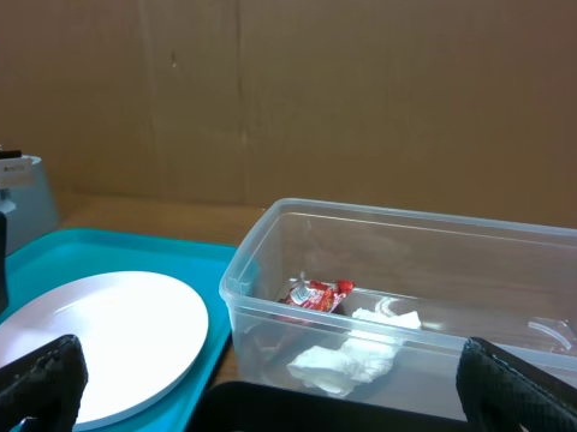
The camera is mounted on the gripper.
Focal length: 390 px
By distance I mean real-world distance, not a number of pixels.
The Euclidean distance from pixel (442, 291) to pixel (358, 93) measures two hundred ninety millimetres.
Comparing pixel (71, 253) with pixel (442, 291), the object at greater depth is pixel (71, 253).
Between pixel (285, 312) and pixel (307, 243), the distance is one hundred seventy-five millimetres.
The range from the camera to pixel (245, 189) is six hundred thirty-five millimetres.
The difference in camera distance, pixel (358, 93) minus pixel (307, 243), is one hundred twenty millimetres.
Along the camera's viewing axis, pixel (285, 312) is two hundred fifty-five millimetres out.
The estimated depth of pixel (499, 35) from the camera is four hundred ninety-two millimetres.
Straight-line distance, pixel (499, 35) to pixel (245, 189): four hundred four millimetres.
